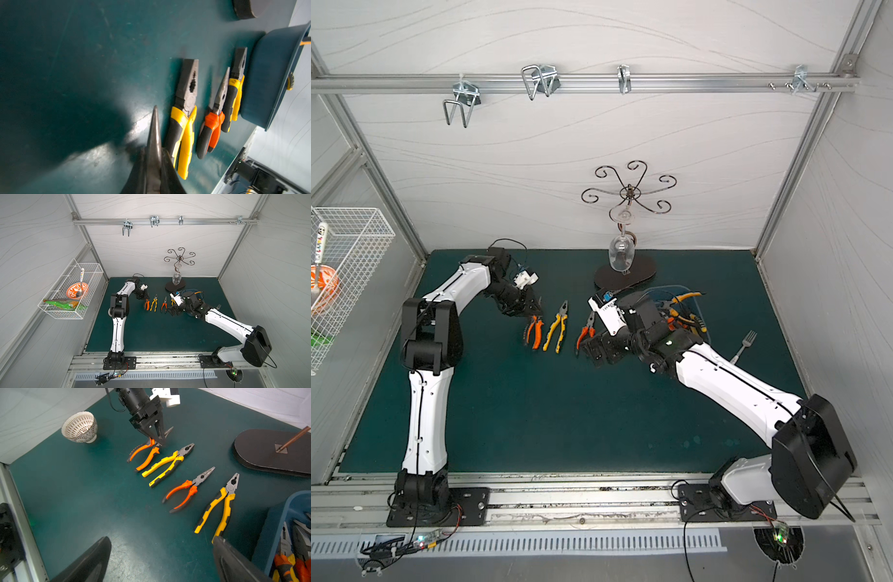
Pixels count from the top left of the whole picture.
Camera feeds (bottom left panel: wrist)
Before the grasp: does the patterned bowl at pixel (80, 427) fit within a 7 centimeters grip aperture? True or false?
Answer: False
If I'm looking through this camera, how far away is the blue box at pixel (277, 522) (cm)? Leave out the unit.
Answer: 19.6
